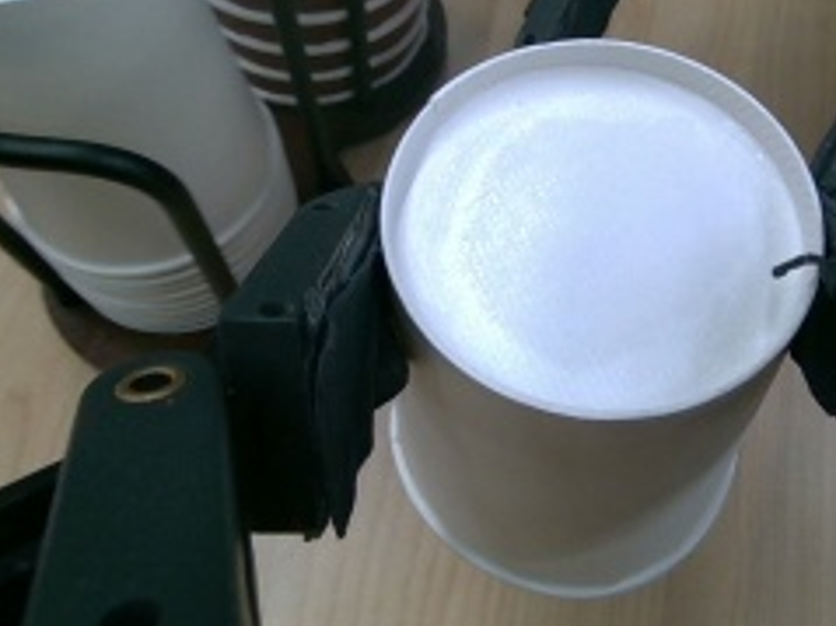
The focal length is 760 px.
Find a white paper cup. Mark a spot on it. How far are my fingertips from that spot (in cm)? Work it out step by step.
Where the fingertips would meet: at (585, 244), depth: about 11.2 cm
White paper cup: at (603, 208), depth: about 9.8 cm
Ahead = object depth - fingertip depth = 9.8 - 11.2 = -1.4 cm
Right of the fingertips: about 0.1 cm
Down from the fingertips: about -0.5 cm
Straight-line distance = sqrt(ahead^2 + right^2 + down^2) = sqrt((-1.4)^2 + 0.1^2 + (-0.5)^2) = 1.5 cm
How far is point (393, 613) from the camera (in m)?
0.221
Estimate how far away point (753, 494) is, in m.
0.247
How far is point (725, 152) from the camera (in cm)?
10.3
